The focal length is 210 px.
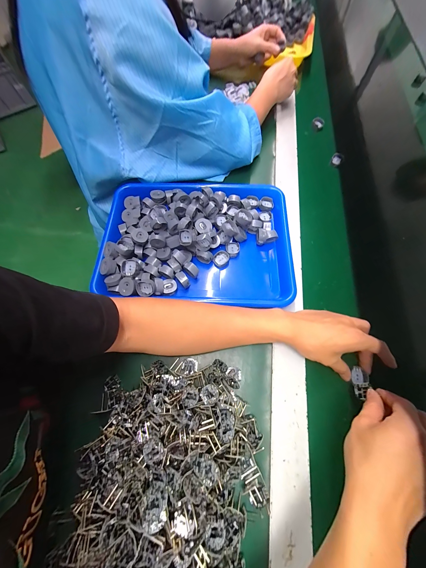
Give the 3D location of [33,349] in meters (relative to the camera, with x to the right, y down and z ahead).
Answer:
(-0.161, 0.059, 0.185)

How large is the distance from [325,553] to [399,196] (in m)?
1.258

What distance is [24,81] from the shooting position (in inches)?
52.31

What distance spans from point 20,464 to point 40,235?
58.59 inches

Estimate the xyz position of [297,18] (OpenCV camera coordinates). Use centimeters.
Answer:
(25.7, -80.7, 62.9)

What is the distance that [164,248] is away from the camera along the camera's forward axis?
0.361 meters

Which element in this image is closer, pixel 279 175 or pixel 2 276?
pixel 2 276

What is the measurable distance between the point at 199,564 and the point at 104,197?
614 millimetres

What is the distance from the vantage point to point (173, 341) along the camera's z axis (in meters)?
0.279

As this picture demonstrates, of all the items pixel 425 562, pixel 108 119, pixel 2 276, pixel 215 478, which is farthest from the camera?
pixel 425 562

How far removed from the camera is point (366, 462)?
0.199 meters

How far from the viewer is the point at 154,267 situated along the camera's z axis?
0.348 metres

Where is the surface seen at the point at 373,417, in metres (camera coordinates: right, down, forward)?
(0.178, 0.148, 0.230)

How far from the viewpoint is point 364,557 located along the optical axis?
165 millimetres

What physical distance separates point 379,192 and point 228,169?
1.013 metres

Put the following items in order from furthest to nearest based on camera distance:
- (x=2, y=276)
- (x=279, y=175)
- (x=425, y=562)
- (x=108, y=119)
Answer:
(x=425, y=562), (x=279, y=175), (x=108, y=119), (x=2, y=276)

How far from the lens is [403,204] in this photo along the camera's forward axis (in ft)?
3.130

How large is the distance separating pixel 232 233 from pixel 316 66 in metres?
0.670

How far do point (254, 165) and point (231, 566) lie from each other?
64.3 cm

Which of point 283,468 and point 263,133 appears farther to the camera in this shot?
point 263,133

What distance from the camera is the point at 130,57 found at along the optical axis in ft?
0.947

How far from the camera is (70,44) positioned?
0.279 metres

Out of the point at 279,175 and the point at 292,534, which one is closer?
the point at 292,534
